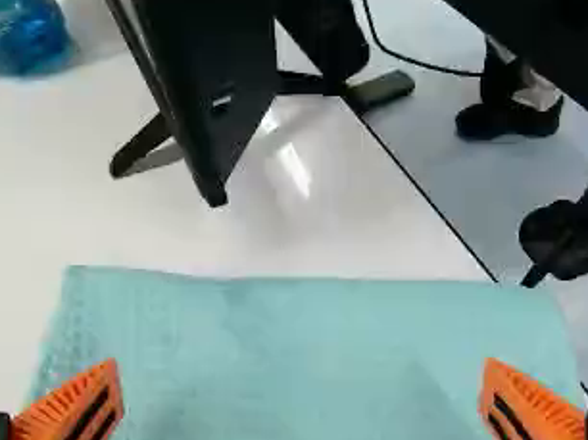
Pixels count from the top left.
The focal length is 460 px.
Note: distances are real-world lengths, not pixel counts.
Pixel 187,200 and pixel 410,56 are 142 centimeters apart.
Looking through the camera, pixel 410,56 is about 153 centimeters away.
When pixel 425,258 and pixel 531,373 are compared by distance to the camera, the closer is pixel 531,373.
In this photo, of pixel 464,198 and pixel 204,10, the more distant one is pixel 464,198.
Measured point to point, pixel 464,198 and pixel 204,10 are 117 centimeters apart.
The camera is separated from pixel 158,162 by 29 centimeters.
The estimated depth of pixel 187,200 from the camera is 27 centimeters.
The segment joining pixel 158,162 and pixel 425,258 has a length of 17 centimeters.
